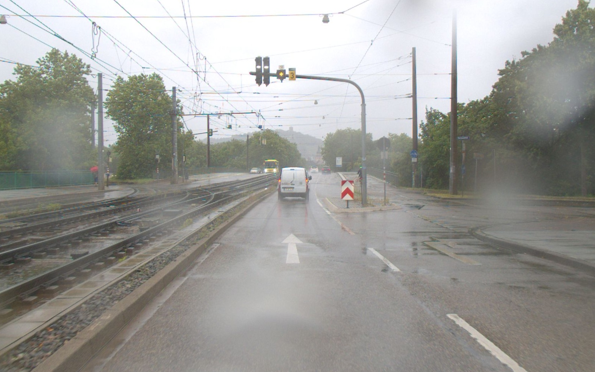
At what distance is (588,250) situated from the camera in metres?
11.4

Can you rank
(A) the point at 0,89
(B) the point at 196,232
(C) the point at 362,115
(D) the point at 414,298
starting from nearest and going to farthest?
(D) the point at 414,298, (B) the point at 196,232, (C) the point at 362,115, (A) the point at 0,89

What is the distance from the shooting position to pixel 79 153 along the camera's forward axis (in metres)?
61.5

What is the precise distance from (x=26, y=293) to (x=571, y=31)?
132 feet

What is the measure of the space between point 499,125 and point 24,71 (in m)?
50.9

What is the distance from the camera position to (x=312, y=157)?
2484 centimetres

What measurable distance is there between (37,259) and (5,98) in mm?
61305

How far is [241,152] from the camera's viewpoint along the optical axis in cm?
2658

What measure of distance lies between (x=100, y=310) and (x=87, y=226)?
38.6 feet

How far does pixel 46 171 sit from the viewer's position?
54.4m

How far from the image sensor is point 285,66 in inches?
1033

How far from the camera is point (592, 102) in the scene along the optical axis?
36.1 metres

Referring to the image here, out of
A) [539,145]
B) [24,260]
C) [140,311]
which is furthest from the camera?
[539,145]

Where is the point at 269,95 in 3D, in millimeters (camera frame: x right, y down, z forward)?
(-1212, -3782, 26489)

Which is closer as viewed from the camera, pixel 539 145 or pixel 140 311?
pixel 140 311

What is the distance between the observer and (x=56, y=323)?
17.7 feet

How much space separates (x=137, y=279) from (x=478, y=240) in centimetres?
944

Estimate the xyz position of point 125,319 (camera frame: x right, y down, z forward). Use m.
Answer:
(-1.67, 1.23, 5.93)

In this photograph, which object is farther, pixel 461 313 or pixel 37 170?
pixel 37 170

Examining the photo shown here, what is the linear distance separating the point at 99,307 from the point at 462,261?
6.72 m

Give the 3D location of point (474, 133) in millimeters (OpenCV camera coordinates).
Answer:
(13236, -3723, 45394)

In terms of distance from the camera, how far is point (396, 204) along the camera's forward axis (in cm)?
2720
